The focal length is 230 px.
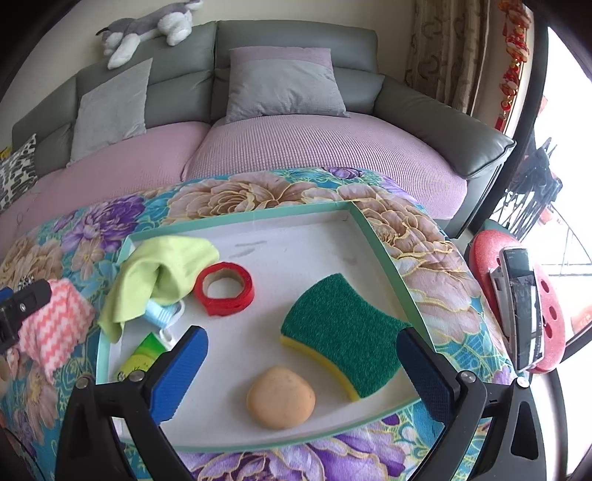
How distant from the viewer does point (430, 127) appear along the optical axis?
61.4 centimetres

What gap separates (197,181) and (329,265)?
28.3 cm

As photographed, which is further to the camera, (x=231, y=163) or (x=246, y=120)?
(x=246, y=120)

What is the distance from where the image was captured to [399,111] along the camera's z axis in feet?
2.374

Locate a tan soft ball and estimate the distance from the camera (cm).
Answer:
(281, 398), 14.4 cm

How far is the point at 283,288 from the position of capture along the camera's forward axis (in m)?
0.225

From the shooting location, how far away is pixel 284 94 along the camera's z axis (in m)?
0.590

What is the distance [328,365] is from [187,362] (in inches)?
4.37

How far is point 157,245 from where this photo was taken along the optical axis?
176mm

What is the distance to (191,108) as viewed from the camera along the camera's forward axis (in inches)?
27.21

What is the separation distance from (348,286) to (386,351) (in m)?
0.065

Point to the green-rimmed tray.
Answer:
(258, 214)

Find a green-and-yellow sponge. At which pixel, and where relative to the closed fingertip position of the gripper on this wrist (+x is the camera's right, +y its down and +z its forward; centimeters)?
(343, 333), offset (3.3, 1.9, 3.8)

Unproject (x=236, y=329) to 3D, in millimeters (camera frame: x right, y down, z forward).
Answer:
(-58, 62, 195)

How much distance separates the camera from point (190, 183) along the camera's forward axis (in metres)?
0.356

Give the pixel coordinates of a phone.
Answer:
[522,307]

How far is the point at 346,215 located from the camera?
285mm

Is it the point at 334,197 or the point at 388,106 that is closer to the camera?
the point at 334,197

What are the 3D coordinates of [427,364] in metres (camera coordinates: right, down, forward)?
(0.051, 0.041, 0.074)

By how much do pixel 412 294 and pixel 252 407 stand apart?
0.599 ft

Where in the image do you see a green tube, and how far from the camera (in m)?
(142,357), 0.146 m

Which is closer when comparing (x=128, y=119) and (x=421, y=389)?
(x=421, y=389)

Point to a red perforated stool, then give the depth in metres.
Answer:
(492, 259), 0.285 metres
